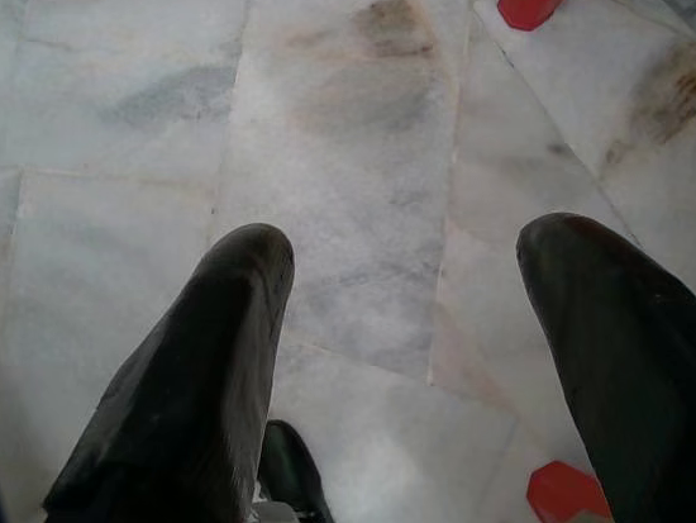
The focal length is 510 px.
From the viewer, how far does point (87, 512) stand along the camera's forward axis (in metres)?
0.07

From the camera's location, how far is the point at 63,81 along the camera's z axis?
2.331 ft

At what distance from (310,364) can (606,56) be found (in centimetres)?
60.7

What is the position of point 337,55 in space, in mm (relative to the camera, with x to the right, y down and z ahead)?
(-15, -295, 722)

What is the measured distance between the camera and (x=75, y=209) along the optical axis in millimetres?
690

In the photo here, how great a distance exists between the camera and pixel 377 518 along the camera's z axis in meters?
0.65

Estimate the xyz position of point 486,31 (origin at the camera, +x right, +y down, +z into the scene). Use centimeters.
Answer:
(20.0, -33.3, 73.1)

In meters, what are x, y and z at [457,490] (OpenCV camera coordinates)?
(0.141, 0.295, 0.657)

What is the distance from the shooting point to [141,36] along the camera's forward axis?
718mm

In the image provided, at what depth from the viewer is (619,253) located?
0.08m

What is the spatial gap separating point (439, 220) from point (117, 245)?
0.44 m

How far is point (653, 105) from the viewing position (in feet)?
2.39

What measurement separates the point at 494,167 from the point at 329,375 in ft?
1.19

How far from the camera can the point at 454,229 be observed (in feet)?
2.28

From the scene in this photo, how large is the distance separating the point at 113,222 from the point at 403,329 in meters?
0.42

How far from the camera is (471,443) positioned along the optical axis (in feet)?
2.17

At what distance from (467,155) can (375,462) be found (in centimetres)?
43.2

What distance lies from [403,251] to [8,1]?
0.67 meters
